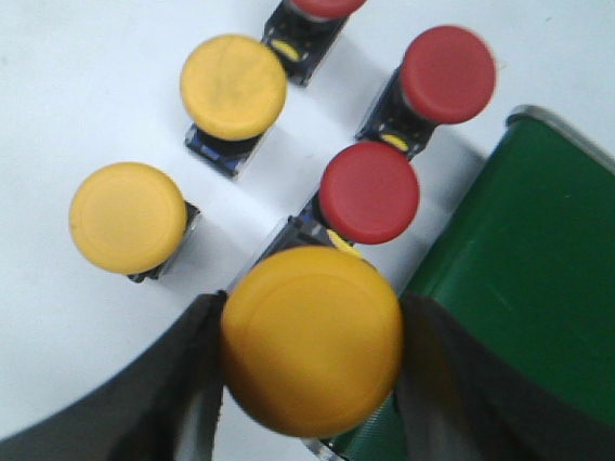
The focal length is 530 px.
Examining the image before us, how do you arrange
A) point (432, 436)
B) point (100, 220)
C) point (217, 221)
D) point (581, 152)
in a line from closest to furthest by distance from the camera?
point (432, 436) → point (100, 220) → point (581, 152) → point (217, 221)

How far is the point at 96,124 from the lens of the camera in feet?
0.838

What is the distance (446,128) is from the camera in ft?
0.922

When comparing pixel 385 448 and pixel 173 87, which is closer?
pixel 385 448

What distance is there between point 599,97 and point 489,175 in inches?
5.23

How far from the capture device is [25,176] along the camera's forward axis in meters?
0.249

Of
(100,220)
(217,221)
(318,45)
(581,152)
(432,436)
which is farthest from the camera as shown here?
(217,221)

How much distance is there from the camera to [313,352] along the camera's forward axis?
0.113 m

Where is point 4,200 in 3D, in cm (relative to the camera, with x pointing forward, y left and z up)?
(24.7, 13.9, 1.4)

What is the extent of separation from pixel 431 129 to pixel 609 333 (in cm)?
11.0

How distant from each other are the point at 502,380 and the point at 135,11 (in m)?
0.248

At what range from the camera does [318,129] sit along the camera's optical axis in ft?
0.887

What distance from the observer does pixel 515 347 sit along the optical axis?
205mm

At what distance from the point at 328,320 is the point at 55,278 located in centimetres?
18.0

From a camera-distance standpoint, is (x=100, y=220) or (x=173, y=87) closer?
(x=100, y=220)

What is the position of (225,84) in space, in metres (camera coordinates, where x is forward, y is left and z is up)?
(0.189, 0.029, 0.052)

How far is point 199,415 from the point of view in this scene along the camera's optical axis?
100mm

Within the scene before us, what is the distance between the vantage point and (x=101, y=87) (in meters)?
0.257

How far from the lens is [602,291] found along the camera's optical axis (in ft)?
0.694

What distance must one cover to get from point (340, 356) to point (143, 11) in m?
0.219

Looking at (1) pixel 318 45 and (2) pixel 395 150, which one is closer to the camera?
(2) pixel 395 150

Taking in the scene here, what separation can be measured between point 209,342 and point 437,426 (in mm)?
47

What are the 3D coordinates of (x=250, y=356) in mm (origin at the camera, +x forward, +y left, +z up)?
(113, 12, -26)
